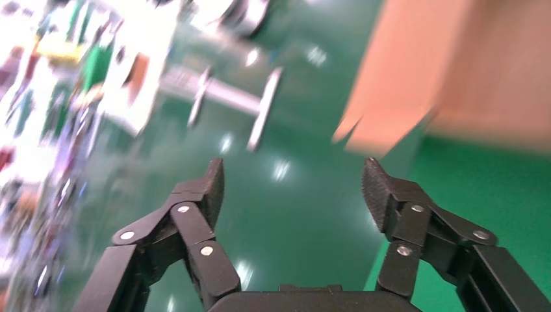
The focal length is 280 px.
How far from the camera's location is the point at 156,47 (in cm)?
137.5

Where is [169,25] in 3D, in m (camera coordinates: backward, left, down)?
(-1.324, 0.504, -0.634)

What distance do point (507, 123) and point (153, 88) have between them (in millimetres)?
1413

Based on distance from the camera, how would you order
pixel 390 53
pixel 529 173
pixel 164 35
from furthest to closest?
1. pixel 164 35
2. pixel 390 53
3. pixel 529 173

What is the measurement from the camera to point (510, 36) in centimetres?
28.6

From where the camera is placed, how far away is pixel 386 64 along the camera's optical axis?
428mm

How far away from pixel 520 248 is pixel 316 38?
1.539 ft

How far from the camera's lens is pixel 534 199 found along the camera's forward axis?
0.26 metres

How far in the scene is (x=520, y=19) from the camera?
0.927ft

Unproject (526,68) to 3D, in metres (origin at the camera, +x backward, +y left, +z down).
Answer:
(-0.272, -0.243, -0.088)

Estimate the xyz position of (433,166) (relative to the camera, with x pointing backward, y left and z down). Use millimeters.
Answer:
(-328, -184, 8)

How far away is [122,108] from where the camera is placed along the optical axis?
1614mm

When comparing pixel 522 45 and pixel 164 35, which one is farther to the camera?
pixel 164 35

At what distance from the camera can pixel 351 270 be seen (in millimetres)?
425

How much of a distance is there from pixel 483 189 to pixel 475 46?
15.4 centimetres

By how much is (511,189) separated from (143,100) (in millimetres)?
1510

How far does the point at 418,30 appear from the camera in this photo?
39.3cm

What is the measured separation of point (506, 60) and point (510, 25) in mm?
39

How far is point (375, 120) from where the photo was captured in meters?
0.42

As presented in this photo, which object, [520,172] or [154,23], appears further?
[154,23]

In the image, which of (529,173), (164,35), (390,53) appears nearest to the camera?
(529,173)

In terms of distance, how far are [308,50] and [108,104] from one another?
1.65 metres
